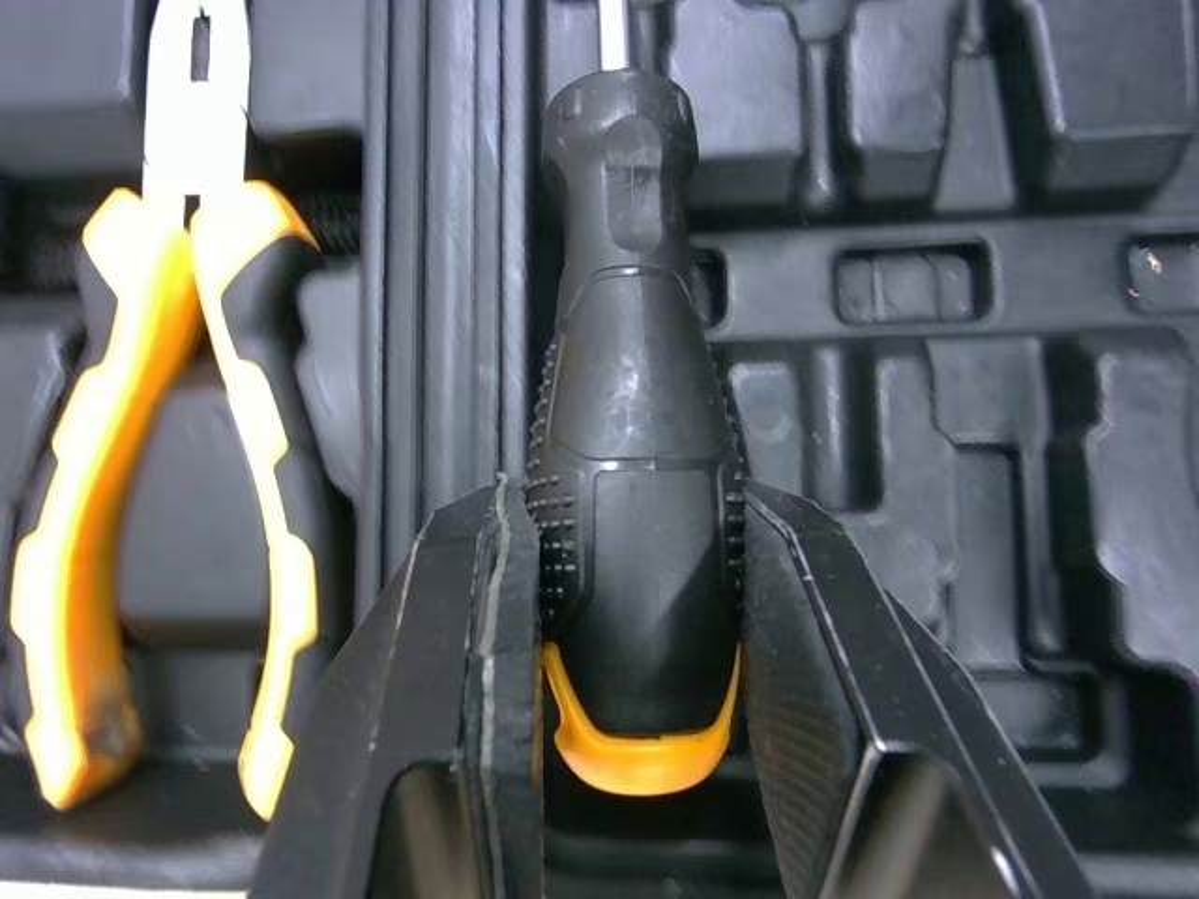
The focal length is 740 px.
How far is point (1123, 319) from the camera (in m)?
0.114
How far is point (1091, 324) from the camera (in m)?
0.115
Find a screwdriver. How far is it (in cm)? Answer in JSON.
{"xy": [634, 459], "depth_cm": 8.4}
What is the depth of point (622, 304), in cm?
9.2
